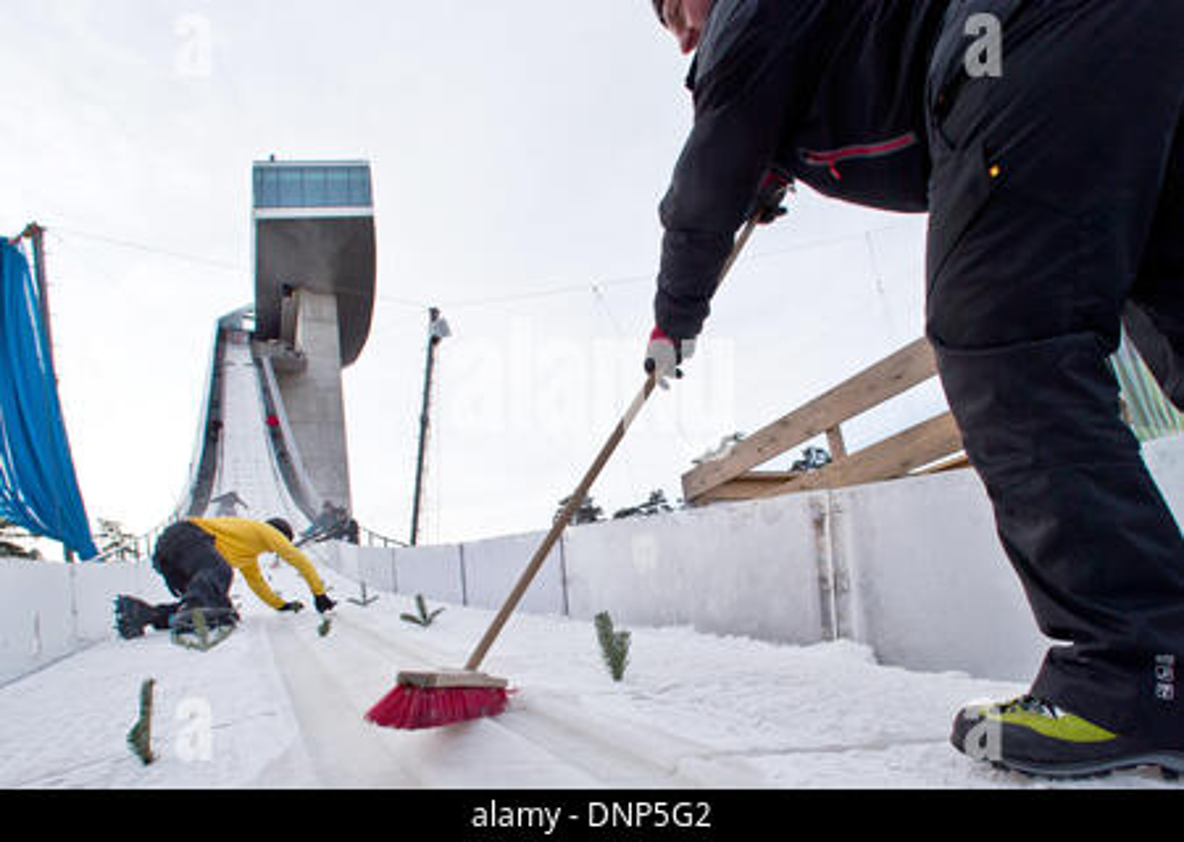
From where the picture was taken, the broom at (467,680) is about 1.63 meters away.
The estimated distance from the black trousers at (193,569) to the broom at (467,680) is 3.63 meters.
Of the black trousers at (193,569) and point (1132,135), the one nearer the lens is point (1132,135).
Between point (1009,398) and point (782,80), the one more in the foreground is point (1009,398).
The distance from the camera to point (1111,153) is 1.22 meters.
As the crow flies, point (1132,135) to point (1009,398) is 0.49 meters.
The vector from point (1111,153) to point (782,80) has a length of 0.61 meters.
